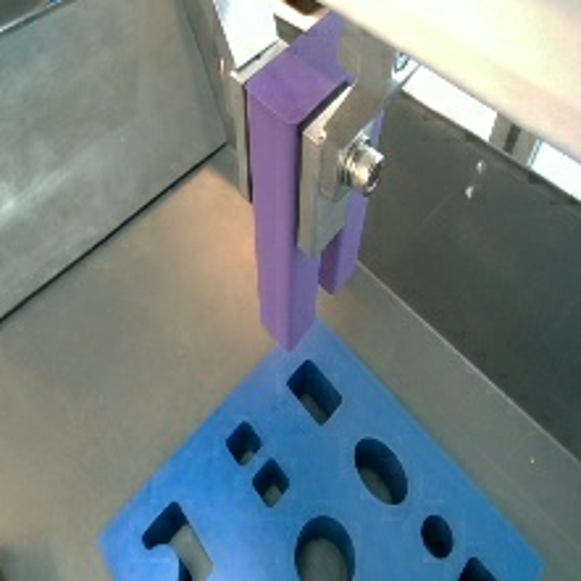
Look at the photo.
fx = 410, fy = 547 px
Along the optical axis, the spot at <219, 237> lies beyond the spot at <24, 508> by six inches.
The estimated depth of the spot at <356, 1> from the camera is three inches.
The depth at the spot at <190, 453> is thirteen inches.
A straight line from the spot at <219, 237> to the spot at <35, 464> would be ten inches long.
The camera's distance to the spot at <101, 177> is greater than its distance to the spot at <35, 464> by five inches.
